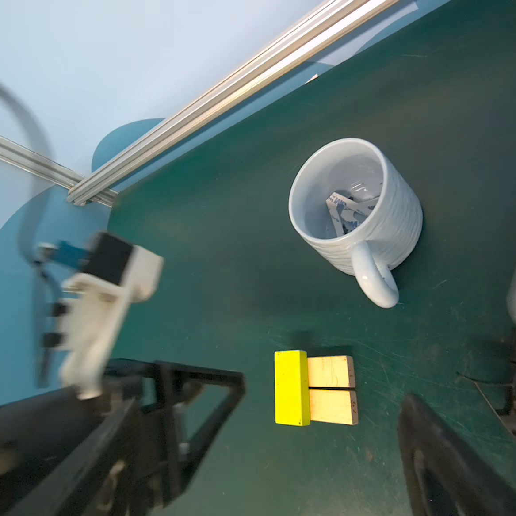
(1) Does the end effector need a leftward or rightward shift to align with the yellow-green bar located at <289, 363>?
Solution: right
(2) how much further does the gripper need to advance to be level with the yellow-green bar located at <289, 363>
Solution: about 5.8 in
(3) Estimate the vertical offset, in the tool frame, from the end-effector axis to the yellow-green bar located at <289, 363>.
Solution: down by 5.5 in
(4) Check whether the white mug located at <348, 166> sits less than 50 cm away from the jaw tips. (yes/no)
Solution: yes
